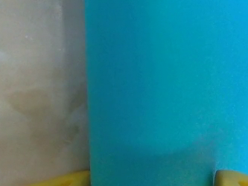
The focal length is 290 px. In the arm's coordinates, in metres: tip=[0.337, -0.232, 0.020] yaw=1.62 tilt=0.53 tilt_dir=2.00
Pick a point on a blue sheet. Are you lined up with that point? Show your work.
Blue sheet: pixel (193, 44)
Where the gripper would land: (154, 183)
Offset right in the image ~ 0.011 m
Offset up in the image ~ 0.045 m
Image right, in the arm's axes = (cos(yaw), sin(yaw)) = (cos(1.62), sin(1.62)) = (-0.049, 0.999)
Image up, in the arm's axes = (-sin(yaw), cos(yaw)) = (-0.999, -0.049)
Move = offset right * image right + offset up * image up = 0.011 * (-0.049, 0.999) + 0.045 * (-0.999, -0.049) = (-0.045, 0.009) m
Goal = tip + move = (0.337, -0.232) + (-0.045, 0.009) = (0.292, -0.223) m
Distance to move = sqrt((-0.045)**2 + 0.009**2) = 0.046 m
Lined up (within 0.02 m)? 0.046 >= 0.02, so no
